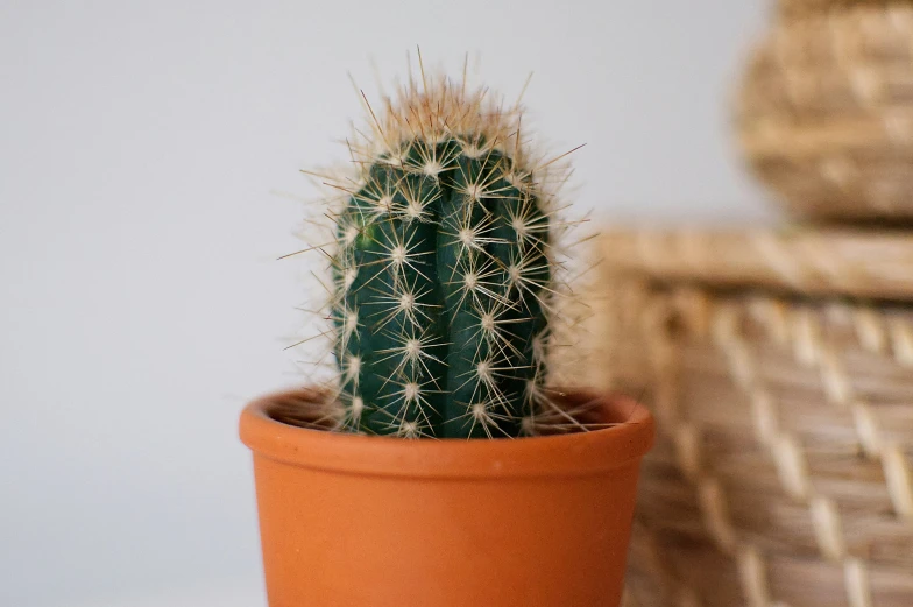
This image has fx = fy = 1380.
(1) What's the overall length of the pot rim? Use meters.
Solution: 0.082 m.
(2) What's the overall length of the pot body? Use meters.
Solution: 0.075 m.
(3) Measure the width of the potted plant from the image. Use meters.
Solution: 0.083 m.
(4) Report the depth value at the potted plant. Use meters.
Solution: 0.293 m.
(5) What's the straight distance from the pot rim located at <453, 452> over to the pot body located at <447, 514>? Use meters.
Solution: 0.013 m.
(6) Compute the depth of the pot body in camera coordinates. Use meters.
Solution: 0.276 m.
